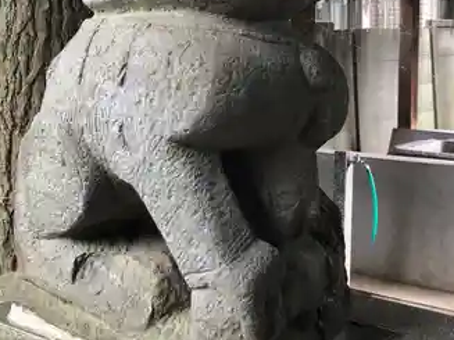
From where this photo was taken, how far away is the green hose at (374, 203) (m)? 4.29 m or so.
